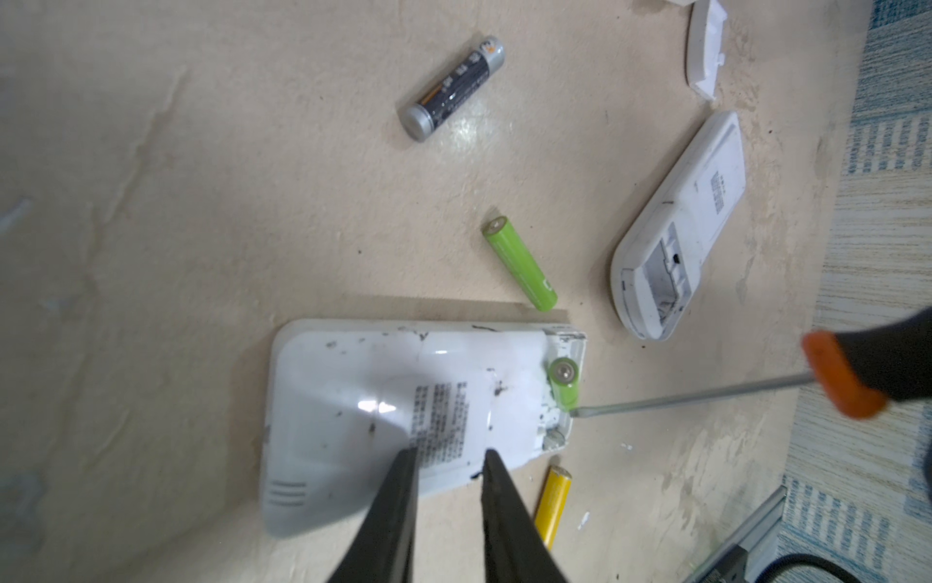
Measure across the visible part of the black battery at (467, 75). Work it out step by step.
True span ≈ 4.3 cm
Edges: (407, 132), (501, 44)
Span in the image = √((501 - 407)² + (132 - 44)²) = 129 px
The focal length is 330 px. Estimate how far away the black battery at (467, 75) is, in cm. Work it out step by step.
Distance = focal length · true span / span in the image = 330 · 4.3 / 129 = 11.0 cm
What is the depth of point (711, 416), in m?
0.28
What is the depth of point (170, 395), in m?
0.08
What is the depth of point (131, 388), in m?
0.07
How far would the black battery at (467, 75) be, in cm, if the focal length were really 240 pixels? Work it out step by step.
Distance = focal length · true span / span in the image = 240 · 4.3 / 129 = 8.0 cm
